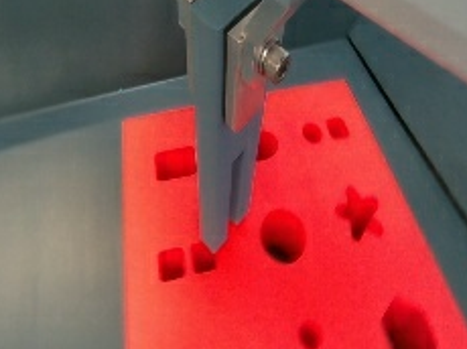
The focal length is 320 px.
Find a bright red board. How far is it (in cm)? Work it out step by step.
Location: (329, 295)
Edges: (124, 251), (426, 247)
Span in pixels = √((426 − 124)² + (251 − 247)²) = 302 px
Physical span ≈ 23.2 cm
Distance from the camera = focal length × physical span / span in pixels = 320 × 23.2 / 302 = 24.6 cm
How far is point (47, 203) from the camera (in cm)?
31.5
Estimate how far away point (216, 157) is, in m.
0.165
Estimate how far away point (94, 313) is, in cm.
26.7
